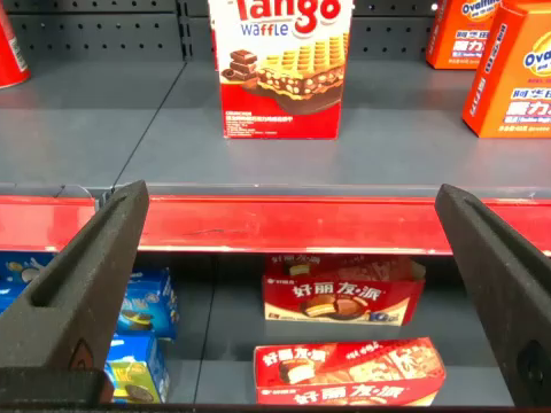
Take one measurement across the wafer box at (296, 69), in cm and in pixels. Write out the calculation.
Actual size ~ 9.8 cm
Opposite edges: (217, 69), (344, 69)
Size in the image = 344 - 217 = 127 px
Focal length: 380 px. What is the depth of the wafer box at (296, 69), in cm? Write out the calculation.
Distance from the camera = focal length * actual size / size in the image = 380 * 9.8 / 127 = 29.3 cm
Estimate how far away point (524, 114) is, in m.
0.302
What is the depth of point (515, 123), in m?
0.307
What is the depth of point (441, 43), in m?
0.464
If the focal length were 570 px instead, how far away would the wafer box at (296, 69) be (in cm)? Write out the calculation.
Distance from the camera = focal length * actual size / size in the image = 570 * 9.8 / 127 = 44.0 cm
